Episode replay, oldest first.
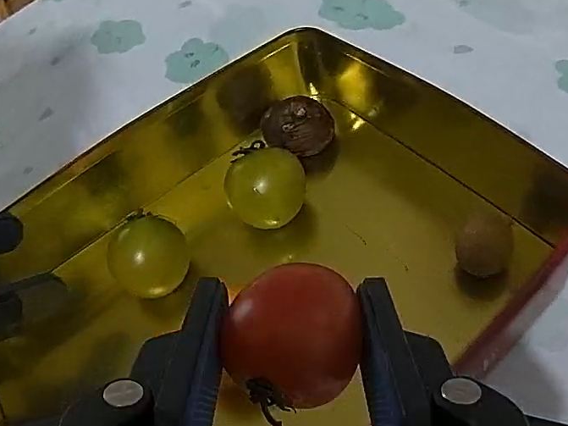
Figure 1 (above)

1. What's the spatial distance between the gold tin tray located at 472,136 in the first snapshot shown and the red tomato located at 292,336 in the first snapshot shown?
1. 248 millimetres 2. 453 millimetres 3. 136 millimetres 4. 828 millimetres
3. 136 millimetres
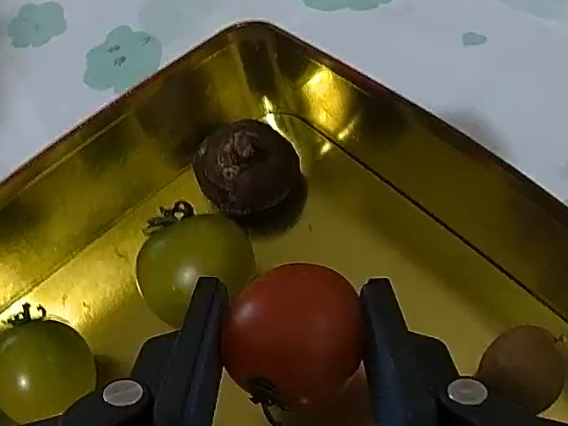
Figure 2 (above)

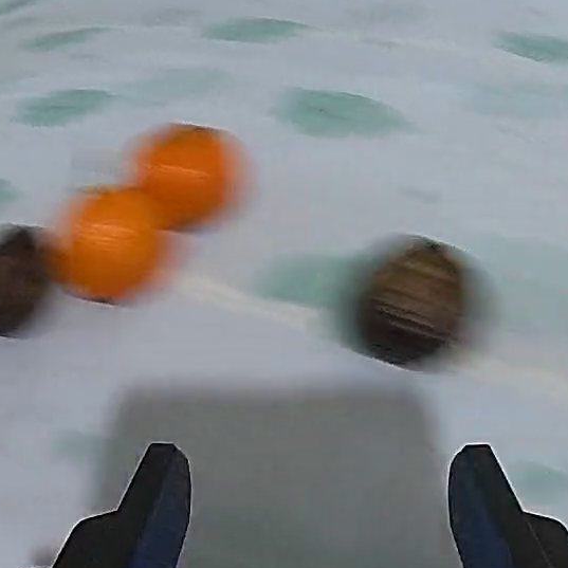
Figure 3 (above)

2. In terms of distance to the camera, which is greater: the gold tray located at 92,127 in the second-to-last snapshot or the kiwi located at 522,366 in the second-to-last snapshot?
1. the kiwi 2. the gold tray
2. the gold tray
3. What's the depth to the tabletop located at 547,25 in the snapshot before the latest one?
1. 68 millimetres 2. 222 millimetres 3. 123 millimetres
2. 222 millimetres
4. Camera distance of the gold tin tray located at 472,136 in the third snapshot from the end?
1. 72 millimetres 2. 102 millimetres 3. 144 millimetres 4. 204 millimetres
4. 204 millimetres
